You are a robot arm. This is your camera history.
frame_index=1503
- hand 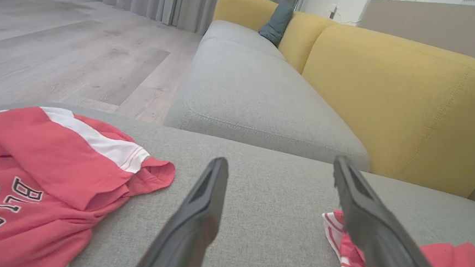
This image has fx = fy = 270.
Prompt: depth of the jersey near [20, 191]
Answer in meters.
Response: 0.238 m

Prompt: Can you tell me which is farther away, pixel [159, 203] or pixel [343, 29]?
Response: Pixel [343, 29]

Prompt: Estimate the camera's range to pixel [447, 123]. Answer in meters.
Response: 0.594 m

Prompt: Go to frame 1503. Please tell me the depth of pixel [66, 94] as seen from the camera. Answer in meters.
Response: 1.222 m

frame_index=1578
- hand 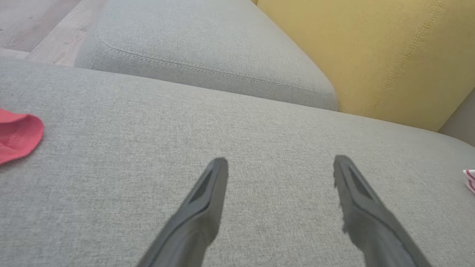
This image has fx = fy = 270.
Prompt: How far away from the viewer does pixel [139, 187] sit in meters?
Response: 0.195 m

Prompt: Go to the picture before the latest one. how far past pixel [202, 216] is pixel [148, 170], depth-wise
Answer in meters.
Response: 0.238 m

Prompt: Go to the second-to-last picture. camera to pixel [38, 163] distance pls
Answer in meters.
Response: 0.251 m

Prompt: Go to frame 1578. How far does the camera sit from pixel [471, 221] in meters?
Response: 0.259 m

